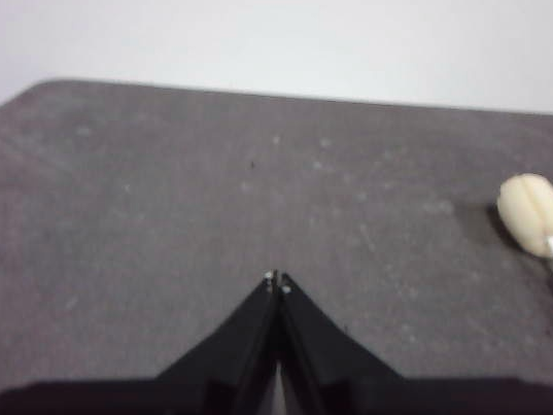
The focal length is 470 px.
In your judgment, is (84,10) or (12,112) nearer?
(12,112)

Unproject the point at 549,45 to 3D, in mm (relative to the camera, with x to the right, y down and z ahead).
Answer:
(420, -250, 717)

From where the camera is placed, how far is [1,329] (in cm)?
29.7

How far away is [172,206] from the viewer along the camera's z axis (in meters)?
0.439

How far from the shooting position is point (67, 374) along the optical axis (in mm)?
273

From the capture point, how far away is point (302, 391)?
8.9cm

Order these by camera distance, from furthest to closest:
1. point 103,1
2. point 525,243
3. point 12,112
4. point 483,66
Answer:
point 483,66 > point 103,1 > point 12,112 > point 525,243

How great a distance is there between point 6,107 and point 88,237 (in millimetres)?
339

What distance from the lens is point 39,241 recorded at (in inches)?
14.81

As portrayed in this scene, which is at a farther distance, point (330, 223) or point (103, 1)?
point (103, 1)

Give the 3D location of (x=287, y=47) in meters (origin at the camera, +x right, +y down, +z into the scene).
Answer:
(0.017, -0.246, 0.715)

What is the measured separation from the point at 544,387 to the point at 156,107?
66.0 centimetres

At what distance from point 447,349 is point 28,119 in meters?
0.542

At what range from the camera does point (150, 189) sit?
0.463m

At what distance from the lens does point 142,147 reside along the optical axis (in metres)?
0.544

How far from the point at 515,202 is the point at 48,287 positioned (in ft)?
1.283

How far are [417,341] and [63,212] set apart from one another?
1.019 feet

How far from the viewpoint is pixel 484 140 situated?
656mm

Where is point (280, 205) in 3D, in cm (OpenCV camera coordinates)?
(0.4, -0.2, 45.8)

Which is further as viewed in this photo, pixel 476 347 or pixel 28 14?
pixel 28 14

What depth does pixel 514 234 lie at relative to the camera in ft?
1.394

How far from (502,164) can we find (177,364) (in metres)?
0.593

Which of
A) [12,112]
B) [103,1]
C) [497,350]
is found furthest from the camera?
[103,1]
